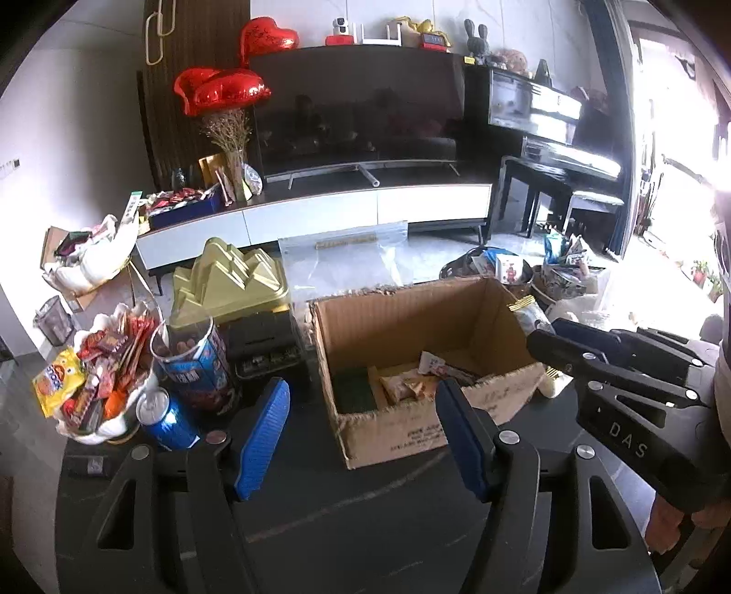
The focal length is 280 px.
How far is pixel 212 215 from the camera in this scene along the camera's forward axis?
1121 millimetres

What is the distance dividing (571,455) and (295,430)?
1.130ft

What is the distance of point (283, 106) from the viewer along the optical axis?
1.112 meters

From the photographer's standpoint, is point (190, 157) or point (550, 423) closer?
point (550, 423)

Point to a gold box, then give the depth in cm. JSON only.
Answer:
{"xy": [232, 285], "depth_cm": 38.5}

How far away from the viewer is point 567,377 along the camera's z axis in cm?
34.5

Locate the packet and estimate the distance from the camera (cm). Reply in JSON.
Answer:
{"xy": [529, 313], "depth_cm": 15.6}

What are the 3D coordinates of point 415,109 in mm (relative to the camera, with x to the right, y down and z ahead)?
(301, -1120, 1251)

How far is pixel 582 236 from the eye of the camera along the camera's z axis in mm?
1703

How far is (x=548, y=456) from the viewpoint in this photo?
65mm

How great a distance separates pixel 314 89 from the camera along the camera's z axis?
108.5cm

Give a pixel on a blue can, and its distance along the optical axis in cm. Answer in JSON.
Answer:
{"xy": [166, 421], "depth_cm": 24.1}

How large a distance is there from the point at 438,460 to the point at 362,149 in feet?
4.982

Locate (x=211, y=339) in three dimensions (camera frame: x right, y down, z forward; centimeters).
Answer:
(-18.3, 3.5, 30.6)

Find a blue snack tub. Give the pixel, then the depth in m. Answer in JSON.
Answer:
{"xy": [196, 361], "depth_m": 0.286}

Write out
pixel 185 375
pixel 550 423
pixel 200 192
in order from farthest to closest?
pixel 200 192, pixel 550 423, pixel 185 375

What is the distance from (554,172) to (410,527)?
6.495 feet

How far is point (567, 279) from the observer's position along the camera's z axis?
462 mm

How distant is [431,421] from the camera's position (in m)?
0.244

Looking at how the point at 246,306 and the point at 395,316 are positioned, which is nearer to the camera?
the point at 395,316

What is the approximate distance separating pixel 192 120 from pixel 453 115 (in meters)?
1.483
